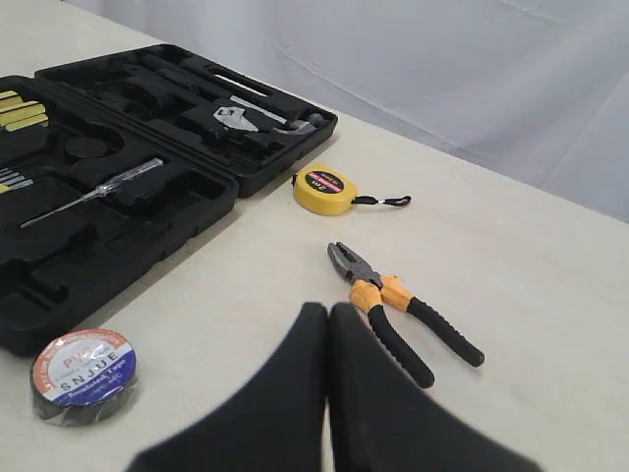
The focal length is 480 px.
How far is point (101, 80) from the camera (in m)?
0.54
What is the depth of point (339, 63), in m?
0.87
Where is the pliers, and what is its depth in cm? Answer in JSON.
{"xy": [371, 289], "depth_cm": 37.4}
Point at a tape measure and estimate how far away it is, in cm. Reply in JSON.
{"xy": [321, 191], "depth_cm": 46.8}
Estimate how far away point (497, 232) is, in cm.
51.7
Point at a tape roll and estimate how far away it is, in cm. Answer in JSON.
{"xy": [84, 378], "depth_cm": 26.3}
